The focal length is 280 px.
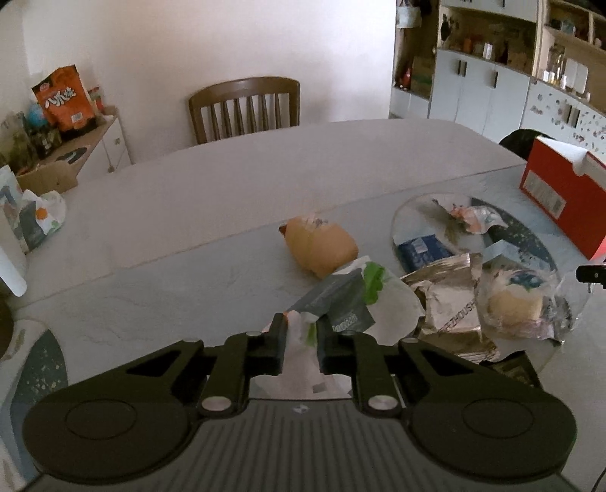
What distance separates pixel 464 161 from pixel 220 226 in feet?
1.531

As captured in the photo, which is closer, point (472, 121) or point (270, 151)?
point (270, 151)

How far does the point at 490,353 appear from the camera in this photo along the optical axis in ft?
0.596

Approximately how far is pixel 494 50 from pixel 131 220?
2.795m

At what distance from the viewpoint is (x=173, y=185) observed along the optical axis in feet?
1.335

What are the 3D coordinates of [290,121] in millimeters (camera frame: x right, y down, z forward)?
(-45, -559, 1124)

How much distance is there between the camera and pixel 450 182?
40.8cm

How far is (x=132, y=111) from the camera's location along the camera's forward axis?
872 mm

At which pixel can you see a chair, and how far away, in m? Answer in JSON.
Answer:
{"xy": [245, 110], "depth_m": 1.079}

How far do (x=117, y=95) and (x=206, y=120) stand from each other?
1.306 ft

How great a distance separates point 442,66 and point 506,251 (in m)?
2.688

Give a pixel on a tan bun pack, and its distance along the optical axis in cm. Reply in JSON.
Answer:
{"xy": [322, 246], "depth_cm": 23.9}

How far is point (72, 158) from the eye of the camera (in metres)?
0.497

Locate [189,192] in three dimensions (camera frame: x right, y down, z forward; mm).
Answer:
(-162, -87, 386)

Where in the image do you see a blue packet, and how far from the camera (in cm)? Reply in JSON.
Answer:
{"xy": [424, 248], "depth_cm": 27.2}

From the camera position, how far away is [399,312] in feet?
0.526

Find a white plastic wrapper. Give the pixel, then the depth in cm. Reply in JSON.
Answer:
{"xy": [386, 307], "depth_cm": 16.1}

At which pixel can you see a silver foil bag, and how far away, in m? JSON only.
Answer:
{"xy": [450, 299], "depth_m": 0.190}

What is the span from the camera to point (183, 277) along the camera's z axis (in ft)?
0.885

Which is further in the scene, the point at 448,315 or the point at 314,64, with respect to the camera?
the point at 314,64

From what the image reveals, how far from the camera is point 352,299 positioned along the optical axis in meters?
0.155

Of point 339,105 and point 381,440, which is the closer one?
point 381,440

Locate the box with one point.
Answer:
[560,189]
